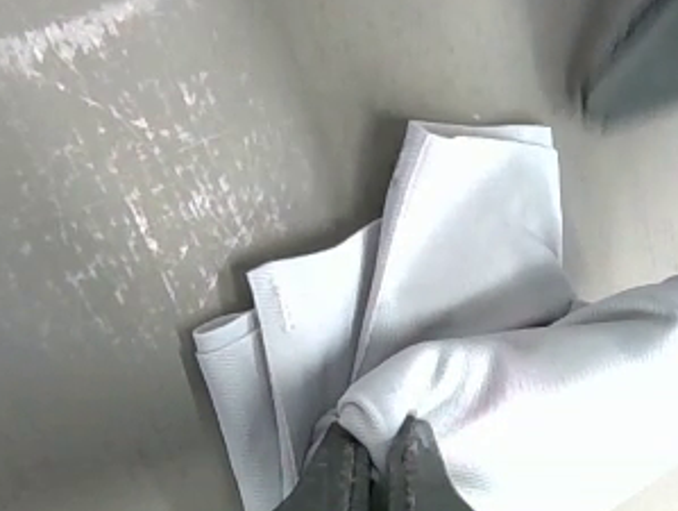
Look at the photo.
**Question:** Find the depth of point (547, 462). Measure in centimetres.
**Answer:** It's roughly 14.9 cm from the lens.

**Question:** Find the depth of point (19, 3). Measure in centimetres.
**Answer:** It's roughly 11.9 cm from the lens.

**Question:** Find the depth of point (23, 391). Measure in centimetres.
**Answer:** It's roughly 12.5 cm from the lens.

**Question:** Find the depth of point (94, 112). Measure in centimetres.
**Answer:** It's roughly 12.7 cm from the lens.

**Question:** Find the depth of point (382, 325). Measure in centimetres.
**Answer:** It's roughly 15.3 cm from the lens.

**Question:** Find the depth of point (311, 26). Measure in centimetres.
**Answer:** It's roughly 14.6 cm from the lens.

